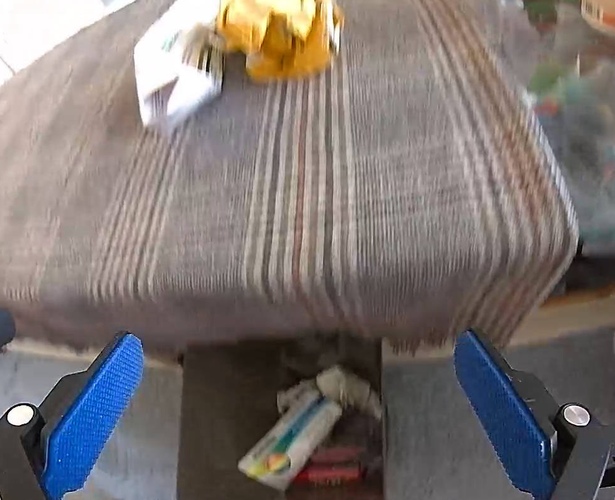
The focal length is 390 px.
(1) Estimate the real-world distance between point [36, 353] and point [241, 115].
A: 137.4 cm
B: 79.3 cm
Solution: B
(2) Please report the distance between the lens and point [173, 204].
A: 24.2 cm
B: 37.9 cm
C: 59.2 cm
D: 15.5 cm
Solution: A
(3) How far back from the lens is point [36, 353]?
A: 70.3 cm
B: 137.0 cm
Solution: A
